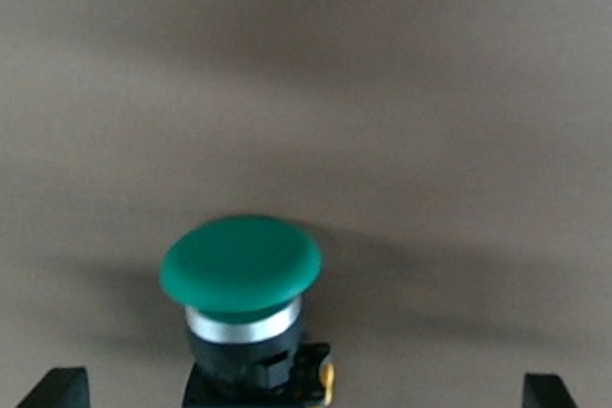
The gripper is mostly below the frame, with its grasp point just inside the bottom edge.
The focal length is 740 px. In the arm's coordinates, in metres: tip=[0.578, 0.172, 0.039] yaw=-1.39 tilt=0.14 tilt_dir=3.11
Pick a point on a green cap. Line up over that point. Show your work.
Green cap: at (239, 264)
Where the gripper would land: (325, 293)
Error right in the picture ~ -0.020 m
Error up in the picture ~ 0.021 m
Picture right, in the arm's axes = (cos(yaw), sin(yaw)) = (cos(-1.39), sin(-1.39)) = (0.180, -0.984)
Picture up, in the arm's axes = (-sin(yaw), cos(yaw)) = (0.984, 0.180)
Move = error right * picture right + error up * picture up = -0.020 * (0.180, -0.984) + 0.021 * (0.984, 0.180) = (0.017, 0.023) m
New position = tip + move = (0.578, 0.172) + (0.017, 0.023) = (0.595, 0.195) m
Distance to move = sqrt(0.017**2 + 0.023**2) = 0.029 m
Lined up to begin with (within 0.02 m)? 0.029 >= 0.02, so no
